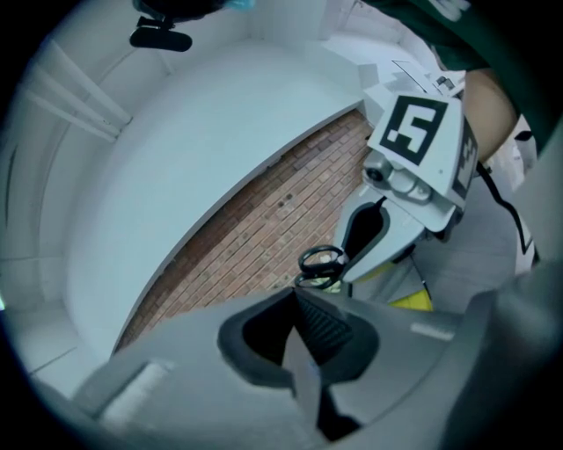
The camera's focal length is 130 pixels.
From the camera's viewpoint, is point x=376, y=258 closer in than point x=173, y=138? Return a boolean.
True
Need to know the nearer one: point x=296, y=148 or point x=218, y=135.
Point x=218, y=135.
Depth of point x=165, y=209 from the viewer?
Approx. 614 mm.
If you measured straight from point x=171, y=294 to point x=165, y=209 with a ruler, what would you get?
Approx. 618 mm.
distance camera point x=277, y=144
Approx. 689 mm.
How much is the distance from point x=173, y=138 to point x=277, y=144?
Approx. 700 mm.
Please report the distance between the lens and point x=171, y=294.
Approx. 716 mm.
